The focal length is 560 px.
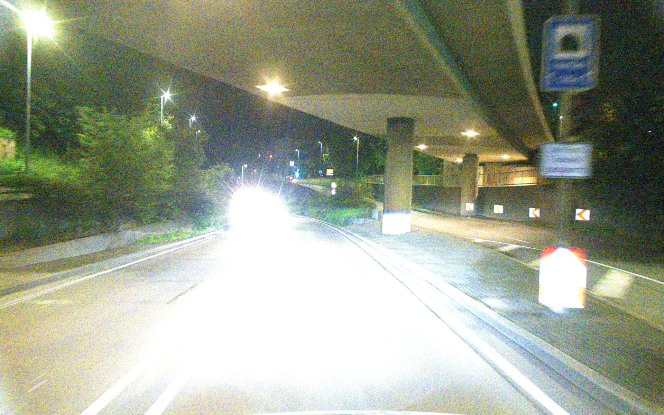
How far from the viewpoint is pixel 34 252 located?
12.3 m

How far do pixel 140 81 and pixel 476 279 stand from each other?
4167 centimetres

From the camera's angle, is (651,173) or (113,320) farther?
(651,173)

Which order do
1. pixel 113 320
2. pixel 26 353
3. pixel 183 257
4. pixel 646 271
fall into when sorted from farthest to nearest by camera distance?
pixel 183 257 > pixel 646 271 > pixel 113 320 > pixel 26 353

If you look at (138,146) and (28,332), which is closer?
(28,332)

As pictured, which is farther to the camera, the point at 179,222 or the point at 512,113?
the point at 512,113

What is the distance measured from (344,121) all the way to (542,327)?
2263cm

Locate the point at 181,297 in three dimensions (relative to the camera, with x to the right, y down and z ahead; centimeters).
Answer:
(-260, 148, 933)

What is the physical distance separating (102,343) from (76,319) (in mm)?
1614

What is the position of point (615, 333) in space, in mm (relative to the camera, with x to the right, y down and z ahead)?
(3187, 1418, 6407)

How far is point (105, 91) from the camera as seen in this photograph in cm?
3847

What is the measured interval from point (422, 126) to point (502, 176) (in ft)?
84.8

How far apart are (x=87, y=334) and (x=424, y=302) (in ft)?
16.7

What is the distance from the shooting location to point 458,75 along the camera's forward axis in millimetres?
18188

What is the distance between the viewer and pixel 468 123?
27.1 meters

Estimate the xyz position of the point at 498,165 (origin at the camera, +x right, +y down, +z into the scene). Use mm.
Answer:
(15324, -3525, 53207)

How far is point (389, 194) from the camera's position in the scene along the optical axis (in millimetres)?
26827

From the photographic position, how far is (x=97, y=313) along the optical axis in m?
7.91

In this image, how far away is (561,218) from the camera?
107ft

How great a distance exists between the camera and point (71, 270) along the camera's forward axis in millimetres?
11904

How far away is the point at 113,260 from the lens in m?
14.2

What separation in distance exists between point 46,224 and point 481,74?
15344 millimetres

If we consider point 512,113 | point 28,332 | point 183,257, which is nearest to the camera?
point 28,332
